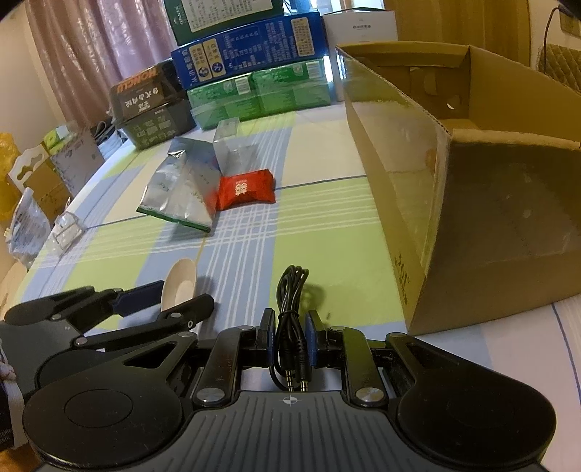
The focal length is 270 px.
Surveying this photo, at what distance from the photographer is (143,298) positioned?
0.595 feet

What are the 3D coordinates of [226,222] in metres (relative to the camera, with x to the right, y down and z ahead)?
(-0.065, -0.029, 0.270)

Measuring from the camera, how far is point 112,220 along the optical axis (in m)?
0.34

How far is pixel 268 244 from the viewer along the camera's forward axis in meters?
0.23

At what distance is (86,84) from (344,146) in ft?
5.94

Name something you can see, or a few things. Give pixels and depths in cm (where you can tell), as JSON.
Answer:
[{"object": "cardboard box", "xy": [472, 218], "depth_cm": 8.0}, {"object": "coiled black cable", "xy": [291, 309]}]

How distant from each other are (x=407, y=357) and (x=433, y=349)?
1.3 centimetres

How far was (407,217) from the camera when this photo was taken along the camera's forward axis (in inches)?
4.90

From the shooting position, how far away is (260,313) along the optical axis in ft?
0.61

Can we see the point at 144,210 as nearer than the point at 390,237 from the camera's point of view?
No

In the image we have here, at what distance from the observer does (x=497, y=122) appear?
0.25 metres

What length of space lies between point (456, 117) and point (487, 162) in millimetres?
375

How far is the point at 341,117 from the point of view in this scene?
1.287ft

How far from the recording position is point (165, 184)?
255 mm

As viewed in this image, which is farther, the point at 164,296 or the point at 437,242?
the point at 164,296

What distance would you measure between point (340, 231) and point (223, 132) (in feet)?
0.64

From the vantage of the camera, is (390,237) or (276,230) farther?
(276,230)

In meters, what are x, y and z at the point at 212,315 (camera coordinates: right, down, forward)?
(-0.058, 0.048, 0.194)
